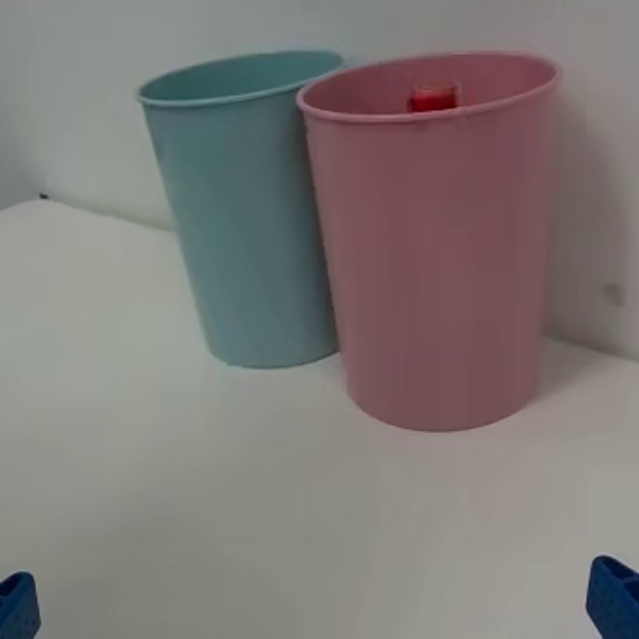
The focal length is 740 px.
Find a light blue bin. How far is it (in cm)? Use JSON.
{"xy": [233, 158], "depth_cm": 51.2}
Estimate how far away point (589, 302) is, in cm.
56.5
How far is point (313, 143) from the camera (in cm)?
45.4
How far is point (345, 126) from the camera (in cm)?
41.7
